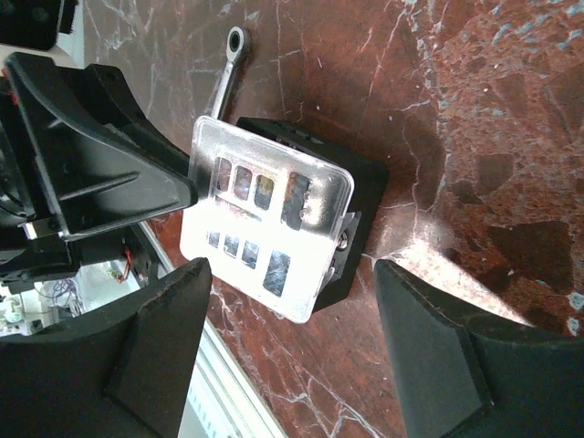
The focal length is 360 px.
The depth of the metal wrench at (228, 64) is 25.1 cm.
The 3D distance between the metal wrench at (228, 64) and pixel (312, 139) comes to 10.9 cm.
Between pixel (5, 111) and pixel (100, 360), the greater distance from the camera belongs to pixel (5, 111).
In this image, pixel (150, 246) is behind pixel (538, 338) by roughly 36.7 cm.
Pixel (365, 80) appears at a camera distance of 17.4 cm.
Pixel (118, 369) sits 7.3 cm from the camera.
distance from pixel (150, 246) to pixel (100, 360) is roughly 39.3 cm
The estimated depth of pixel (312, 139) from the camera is 18.6 cm.
